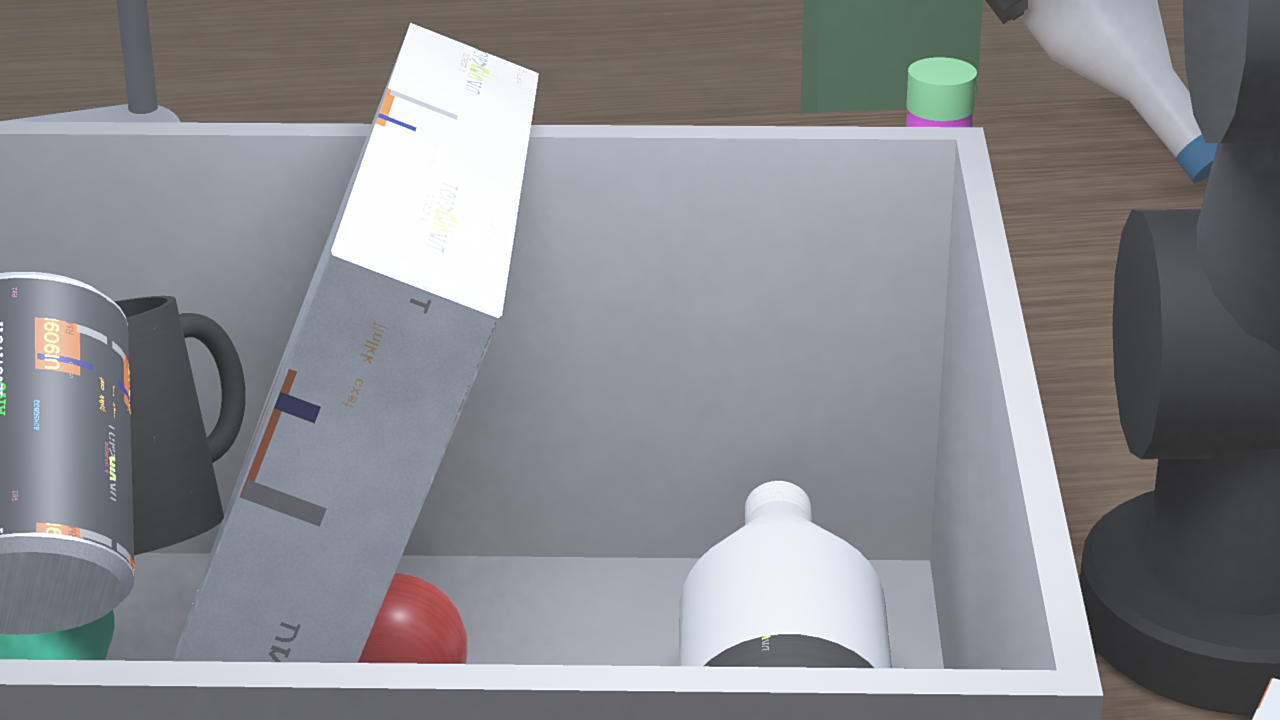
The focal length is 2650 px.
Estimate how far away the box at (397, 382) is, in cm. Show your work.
Actual span ~ 6.0 cm
Endpoints: (289, 341), (462, 407)
Span in the image = sqrt((462 - 289)**2 + (407 - 341)**2) = 185 px
Depth = focal length * actual span / span in the image = 2650 * 6.0 / 185 = 85.9 cm
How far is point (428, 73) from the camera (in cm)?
106.4
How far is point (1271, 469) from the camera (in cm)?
110.7
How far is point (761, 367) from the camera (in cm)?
118.7
